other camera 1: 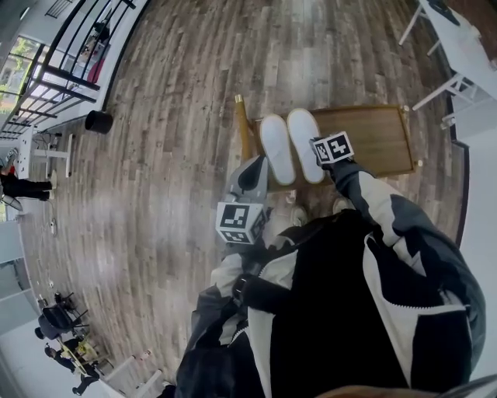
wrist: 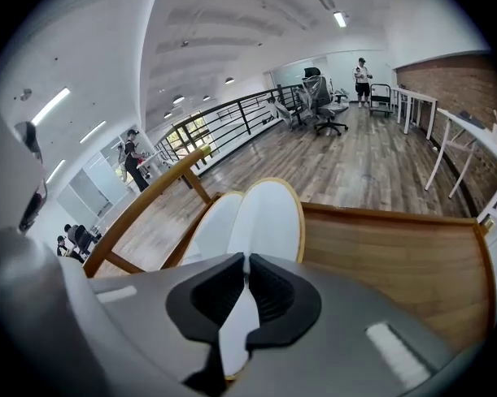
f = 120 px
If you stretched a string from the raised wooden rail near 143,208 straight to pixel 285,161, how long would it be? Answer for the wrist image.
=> Approximately 5.5 feet
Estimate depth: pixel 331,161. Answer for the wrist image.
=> Approximately 4.3 feet
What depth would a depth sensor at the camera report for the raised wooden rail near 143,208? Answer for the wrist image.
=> Approximately 0.6 feet
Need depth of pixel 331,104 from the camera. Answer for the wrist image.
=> Approximately 5.3 feet
